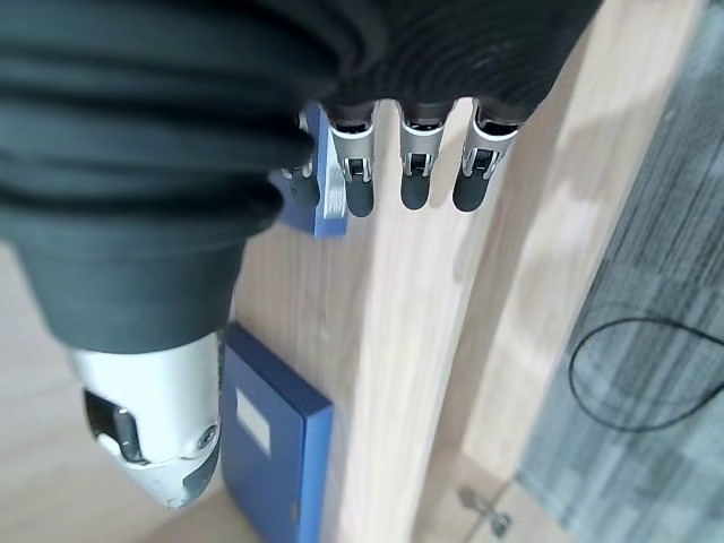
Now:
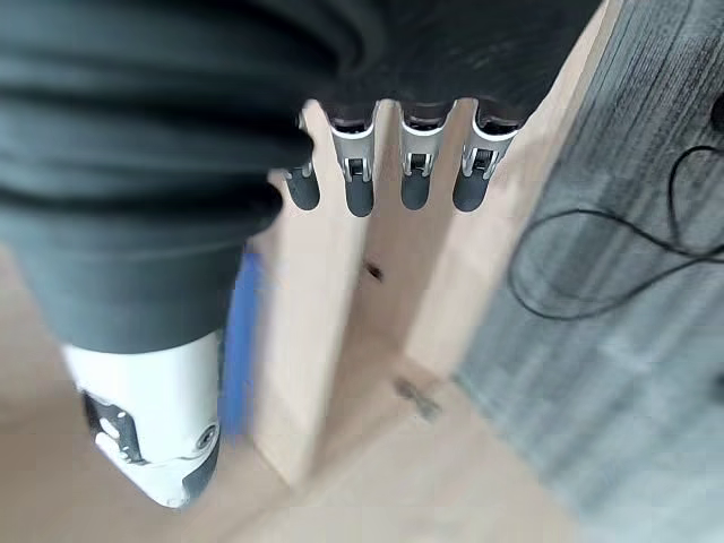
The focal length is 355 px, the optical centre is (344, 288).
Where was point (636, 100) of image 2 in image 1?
[681, 208]
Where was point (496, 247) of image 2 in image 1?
[552, 348]
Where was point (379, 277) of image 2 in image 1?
hidden
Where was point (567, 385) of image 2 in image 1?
[648, 490]
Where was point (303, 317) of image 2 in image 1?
[374, 457]
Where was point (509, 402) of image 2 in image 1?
[585, 507]
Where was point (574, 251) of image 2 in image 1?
[636, 350]
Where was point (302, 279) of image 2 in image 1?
[373, 421]
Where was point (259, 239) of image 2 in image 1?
[327, 376]
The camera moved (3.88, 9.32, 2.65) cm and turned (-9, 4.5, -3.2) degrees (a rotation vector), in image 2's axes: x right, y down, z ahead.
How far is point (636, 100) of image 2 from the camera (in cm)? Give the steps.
Match in image 1: (681, 208)
Lens distortion: small
Corrected for the turn = (681, 208) rotated by (9, -4.5, 3.2) degrees = (650, 173)
Disparity in y = 173 − 100 = 73 px
Pixels from centre = 173 − 288 = -115 px
Depth = (focal length × move down − pixels from centre × move ahead) ÷ disparity = (355 × 9.32 − (-115) × 2.65) ÷ 73 = (3308.6 − (-304.75)) ÷ 73 = 3613.35 ÷ 73 = 49.5 cm
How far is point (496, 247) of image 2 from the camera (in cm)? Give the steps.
Match in image 1: (552, 348)
Lens distortion: small
Corrected for the turn = (552, 348) rotated by (9, -4.5, 3.2) degrees = (511, 300)
Disparity in y = 300 − 247 = 53 px
Pixels from centre = 300 − 288 = 12 px
Depth = (focal length × move down − pixels from centre × move ahead) ÷ disparity = (355 × 9.32 − 12 × 2.65) ÷ 53 = (3308.6 − 31.8) ÷ 53 = 3276.8 ÷ 53 = 61.8 cm
